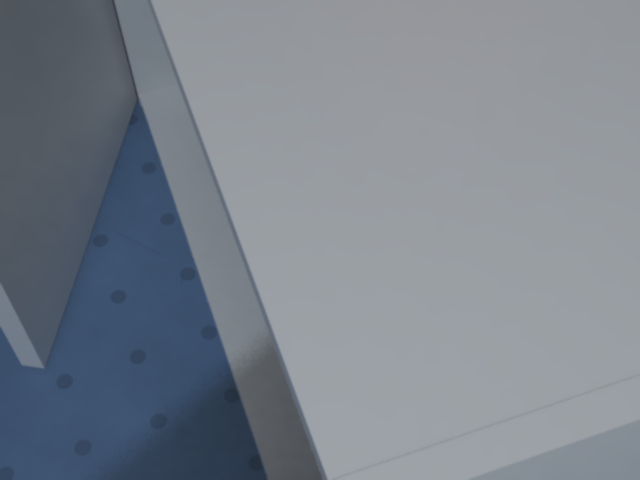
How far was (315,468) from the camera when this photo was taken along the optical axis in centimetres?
60.8

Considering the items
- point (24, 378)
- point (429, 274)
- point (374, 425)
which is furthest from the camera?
point (24, 378)

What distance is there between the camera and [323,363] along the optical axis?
32.8 centimetres

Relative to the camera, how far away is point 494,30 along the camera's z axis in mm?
399

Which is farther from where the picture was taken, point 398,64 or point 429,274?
point 398,64

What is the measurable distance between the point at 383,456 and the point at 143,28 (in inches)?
18.33

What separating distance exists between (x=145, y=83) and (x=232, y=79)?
1.238ft

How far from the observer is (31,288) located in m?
0.621

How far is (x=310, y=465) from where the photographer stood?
609 millimetres

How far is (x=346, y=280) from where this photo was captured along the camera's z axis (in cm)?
34.3

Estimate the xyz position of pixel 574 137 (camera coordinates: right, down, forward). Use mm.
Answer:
(84, -34, 371)

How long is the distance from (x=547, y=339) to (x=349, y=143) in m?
0.094

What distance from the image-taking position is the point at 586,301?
0.337 m

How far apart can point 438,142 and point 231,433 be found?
1.022 feet

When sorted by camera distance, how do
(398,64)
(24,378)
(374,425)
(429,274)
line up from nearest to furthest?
(374,425) → (429,274) → (398,64) → (24,378)

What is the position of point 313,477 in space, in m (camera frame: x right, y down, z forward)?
(-0.004, 0.128, 0.606)

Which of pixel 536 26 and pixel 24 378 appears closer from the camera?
pixel 536 26

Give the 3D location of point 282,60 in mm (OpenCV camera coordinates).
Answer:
(-13, -63, 394)

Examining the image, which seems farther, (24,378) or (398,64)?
(24,378)

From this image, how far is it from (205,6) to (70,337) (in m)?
0.318

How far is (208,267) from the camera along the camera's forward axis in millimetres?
682

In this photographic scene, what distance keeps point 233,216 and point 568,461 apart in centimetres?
12.7

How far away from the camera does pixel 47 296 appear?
25.50 inches
